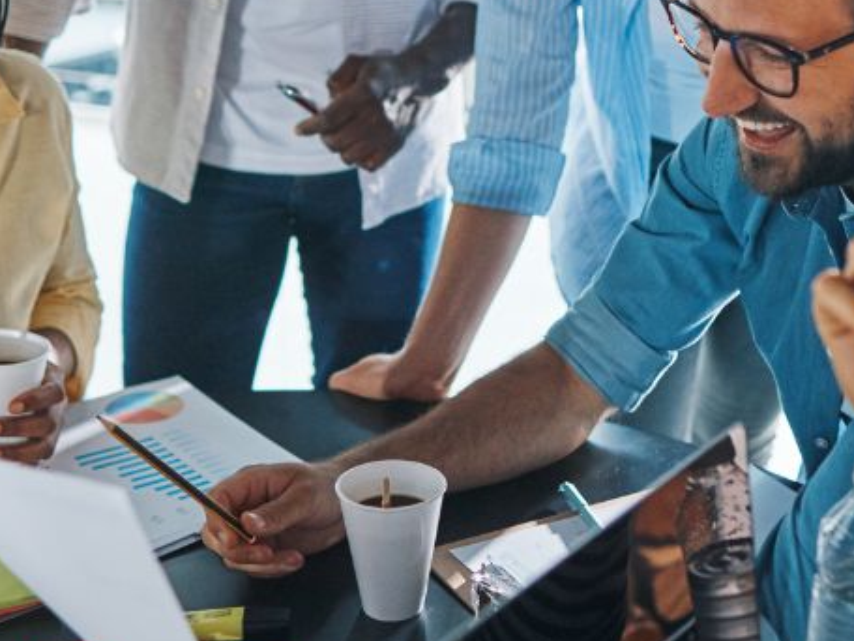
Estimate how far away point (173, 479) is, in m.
1.285
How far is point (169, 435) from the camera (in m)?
1.457
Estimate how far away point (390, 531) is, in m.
1.175
